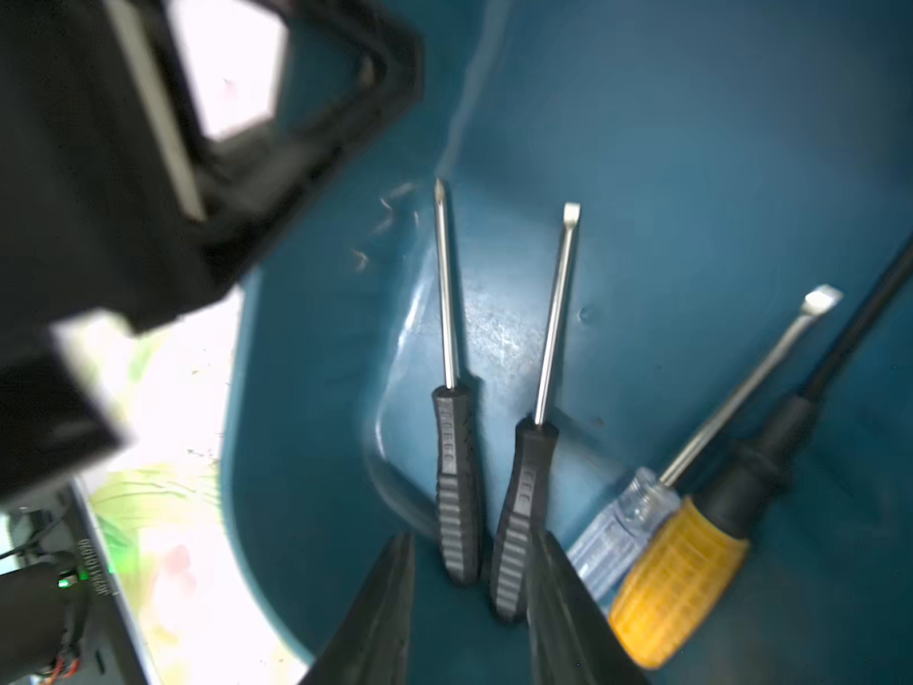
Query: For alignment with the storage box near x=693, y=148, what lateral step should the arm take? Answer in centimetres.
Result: right 6.7 centimetres
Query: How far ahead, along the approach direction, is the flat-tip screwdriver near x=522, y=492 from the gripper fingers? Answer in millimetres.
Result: 35 millimetres
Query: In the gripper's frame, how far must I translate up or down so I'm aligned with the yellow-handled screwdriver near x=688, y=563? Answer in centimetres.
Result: down 2.0 centimetres
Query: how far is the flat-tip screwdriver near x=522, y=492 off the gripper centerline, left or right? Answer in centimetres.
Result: right 1.9 centimetres
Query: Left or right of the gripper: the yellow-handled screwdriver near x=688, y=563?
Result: right
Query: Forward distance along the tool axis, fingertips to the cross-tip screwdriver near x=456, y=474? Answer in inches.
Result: 1.7 inches
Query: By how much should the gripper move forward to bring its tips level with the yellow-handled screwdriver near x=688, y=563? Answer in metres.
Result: 0.013 metres
